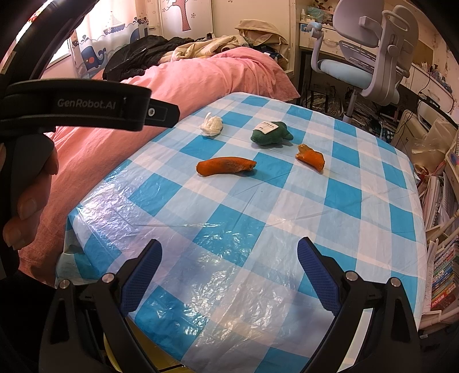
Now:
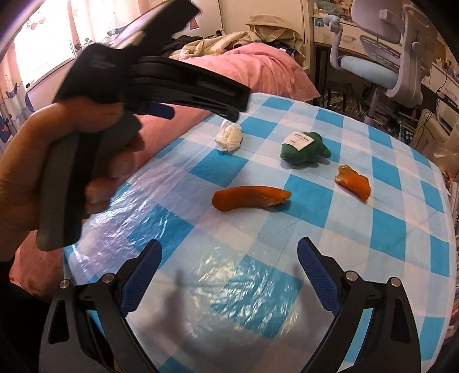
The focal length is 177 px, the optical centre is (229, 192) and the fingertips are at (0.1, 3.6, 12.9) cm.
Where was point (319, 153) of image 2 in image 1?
[282, 136]
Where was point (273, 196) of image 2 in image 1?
[242, 163]
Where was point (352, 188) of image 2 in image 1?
[309, 161]
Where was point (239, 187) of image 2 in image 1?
[216, 158]
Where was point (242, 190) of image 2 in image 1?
[218, 160]
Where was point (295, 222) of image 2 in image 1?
[260, 183]
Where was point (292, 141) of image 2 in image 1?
[260, 128]
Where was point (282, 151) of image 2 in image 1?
[252, 135]
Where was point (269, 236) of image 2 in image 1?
[238, 192]
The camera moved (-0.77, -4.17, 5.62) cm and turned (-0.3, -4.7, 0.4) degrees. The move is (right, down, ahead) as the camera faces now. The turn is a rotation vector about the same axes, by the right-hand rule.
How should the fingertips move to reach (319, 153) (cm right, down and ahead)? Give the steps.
Match in image 1: (282, 136)
Lens distortion: too large to triangulate
Depth by eye ≈ 19.9 cm
Right of the camera ≈ 11.4 cm
Down from the camera ≈ -5.0 cm
Offset = (right, down, depth) - fingertips = (11.4, -5.0, 19.9) - (0.1, 3.6, 12.9) = (11.3, -8.6, 7.0) cm
Would the fingertips close on that exact spot? no
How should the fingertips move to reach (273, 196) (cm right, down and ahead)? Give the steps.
Match in image 1: (242, 163)
Lens distortion: small
Without the rotation = (242, 163) rotated by (0.3, 4.7, -0.4) degrees = (257, 162)
Parallax in y = 162 - 196 = -34 px
Pixels from centre = 162 - 192 = -30 px
Depth = (focal length × move down - pixels from centre × move ahead) / parallax = (177 × (-4.17) - (-30) × 5.62) / (-34) = (-738.09 - (-168.6)) / (-34) = -569.49 / (-34) = 16.7 cm
Right of the camera ≈ 4.3 cm
Down from the camera ≈ 0.3 cm
Offset = (right, down, depth) - fingertips = (4.3, 0.3, 16.7) - (0.1, 3.6, 12.9) = (4.2, -3.3, 3.8) cm
Would the fingertips close on that exact spot? no
